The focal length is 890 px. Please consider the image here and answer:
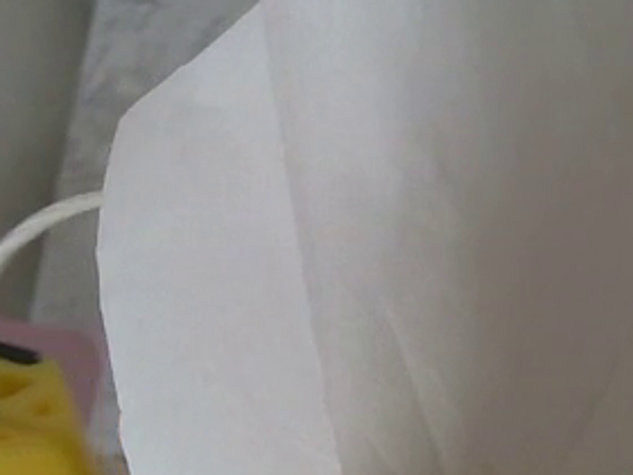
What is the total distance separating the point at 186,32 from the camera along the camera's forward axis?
80.3cm

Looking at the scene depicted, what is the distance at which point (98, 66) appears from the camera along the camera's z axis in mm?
906

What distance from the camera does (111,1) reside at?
3.032ft

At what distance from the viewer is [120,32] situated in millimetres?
891
